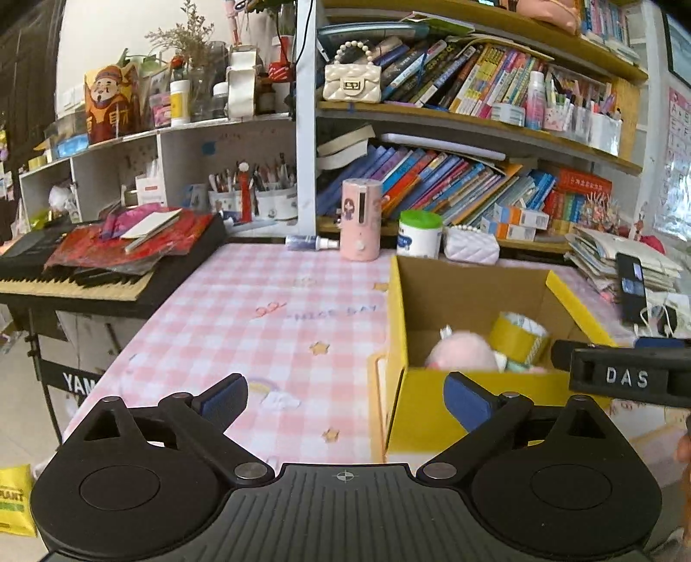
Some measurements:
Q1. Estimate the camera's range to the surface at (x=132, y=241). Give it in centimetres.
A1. 60.6 centimetres from the camera.

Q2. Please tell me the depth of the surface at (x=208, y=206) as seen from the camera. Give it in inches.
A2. Around 36.0 inches.

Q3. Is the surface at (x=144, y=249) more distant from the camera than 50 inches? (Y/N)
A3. N.

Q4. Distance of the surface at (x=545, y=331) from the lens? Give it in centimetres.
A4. About 39.5 centimetres.

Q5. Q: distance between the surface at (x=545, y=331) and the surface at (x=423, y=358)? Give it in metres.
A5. It's about 0.183 metres.

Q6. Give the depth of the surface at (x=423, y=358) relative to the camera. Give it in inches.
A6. The surface at (x=423, y=358) sits about 16.5 inches away.

